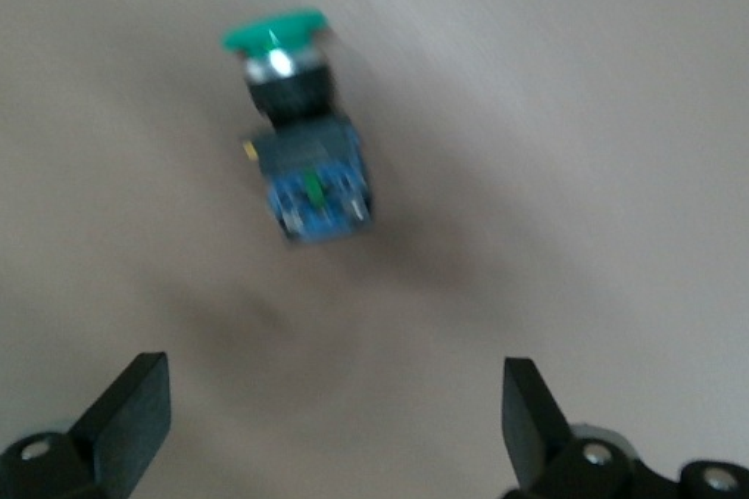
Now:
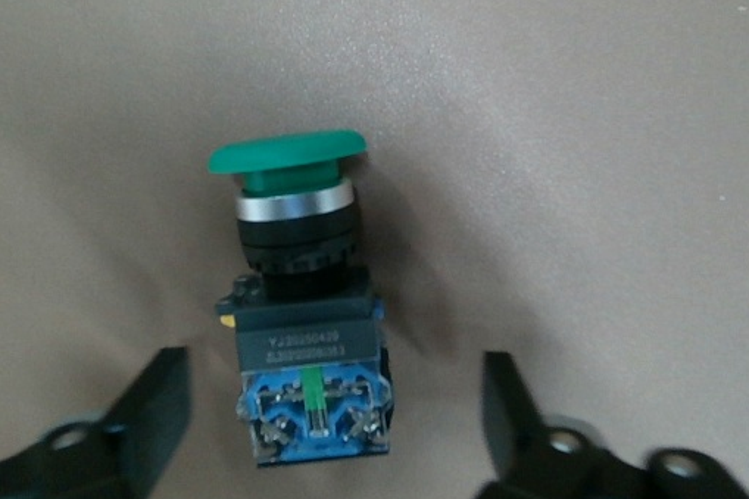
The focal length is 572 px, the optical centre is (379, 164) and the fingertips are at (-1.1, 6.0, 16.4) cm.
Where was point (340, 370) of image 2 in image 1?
[329, 172]
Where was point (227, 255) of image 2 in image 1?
[246, 118]
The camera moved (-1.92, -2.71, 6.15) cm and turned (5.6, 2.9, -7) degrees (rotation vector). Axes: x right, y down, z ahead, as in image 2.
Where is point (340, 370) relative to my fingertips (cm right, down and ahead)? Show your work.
In image 1: (329, 172)
Lens distortion: small
Corrected for the turn = (329, 172) rotated by (-5.6, -2.9, 7) degrees = (295, 220)
Shift in y = 220 - 370 = -150 px
Pixels from centre = 220 - 164 = 56 px
Depth = (focal length × move down - pixels from centre × move ahead) / shift = (572 × (-2.71) - 56 × 6.15) / (-150) = (-1550.12 - 344.4) / (-150) = -1894.52 / (-150) = 12.6 cm
Right of the camera = (x - centre x) × depth / focal length = (340 - 379) × 12.6 / 572 = -0.9 cm
Down from the camera = (y - centre y) × depth / focal length = (370 - 164) × 12.6 / 572 = 4.5 cm
From the fingertips = (right, down, depth) - fingertips = (-0.9, 4.5, 12.6) - (-1.1, 6.0, 16.4) = (0.2, -1.5, -3.8) cm
Between the fingers? no
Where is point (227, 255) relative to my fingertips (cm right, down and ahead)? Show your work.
In image 1: (246, 118)
Lens distortion: small
Corrected for the turn = (246, 118) rotated by (-5.6, -2.9, 7) degrees = (219, 156)
Shift in y = 156 - 255 = -99 px
Pixels from centre = 156 - 164 = -8 px
Depth = (focal length × move down - pixels from centre × move ahead) / shift = (572 × (-2.71) - (-8) × 6.15) / (-99) = (-1550.12 - (-49.2)) / (-99) = -1500.92 / (-99) = 15.2 cm
Right of the camera = (x - centre x) × depth / focal length = (227 - 379) × 15.2 / 572 = -4.0 cm
Down from the camera = (y - centre y) × depth / focal length = (255 - 164) × 15.2 / 572 = 2.4 cm
From the fingertips = (right, down, depth) - fingertips = (-4.0, 2.4, 15.2) - (-1.1, 6.0, 16.4) = (-2.9, -3.6, -1.2) cm
Between the fingers? no
